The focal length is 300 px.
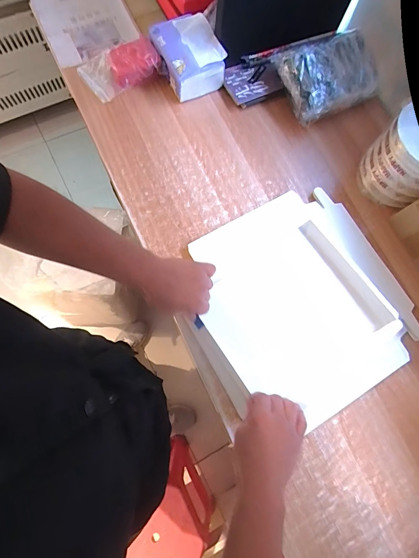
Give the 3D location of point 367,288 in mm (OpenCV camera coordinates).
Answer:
(263, 16, 497)

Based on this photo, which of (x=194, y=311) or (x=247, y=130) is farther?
(x=247, y=130)

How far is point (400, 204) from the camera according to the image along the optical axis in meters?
0.56

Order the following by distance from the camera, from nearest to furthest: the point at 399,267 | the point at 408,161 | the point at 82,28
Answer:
the point at 408,161, the point at 399,267, the point at 82,28

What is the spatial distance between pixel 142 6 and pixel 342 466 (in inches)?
40.64

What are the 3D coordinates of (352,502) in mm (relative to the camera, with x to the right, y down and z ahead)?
(216, 336, 448)

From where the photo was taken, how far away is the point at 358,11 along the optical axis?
686 mm

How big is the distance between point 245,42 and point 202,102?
133mm

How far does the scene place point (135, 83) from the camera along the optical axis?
0.58 metres

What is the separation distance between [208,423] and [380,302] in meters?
0.91

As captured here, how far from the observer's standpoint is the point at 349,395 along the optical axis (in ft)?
1.56

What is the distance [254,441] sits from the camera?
36.4 centimetres

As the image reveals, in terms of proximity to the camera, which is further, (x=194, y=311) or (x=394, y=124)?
(x=394, y=124)

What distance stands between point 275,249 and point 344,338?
7.42 inches

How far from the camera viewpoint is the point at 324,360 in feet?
1.60

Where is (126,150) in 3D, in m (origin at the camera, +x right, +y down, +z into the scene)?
(-0.156, -0.243, 0.563)

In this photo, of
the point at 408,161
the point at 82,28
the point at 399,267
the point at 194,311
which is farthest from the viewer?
the point at 82,28

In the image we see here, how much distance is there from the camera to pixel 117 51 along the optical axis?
1.812ft

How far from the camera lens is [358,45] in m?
0.59

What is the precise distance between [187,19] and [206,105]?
0.15 metres

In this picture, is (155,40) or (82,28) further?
(82,28)

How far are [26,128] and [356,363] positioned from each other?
166.3 centimetres

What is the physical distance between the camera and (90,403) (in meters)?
0.29
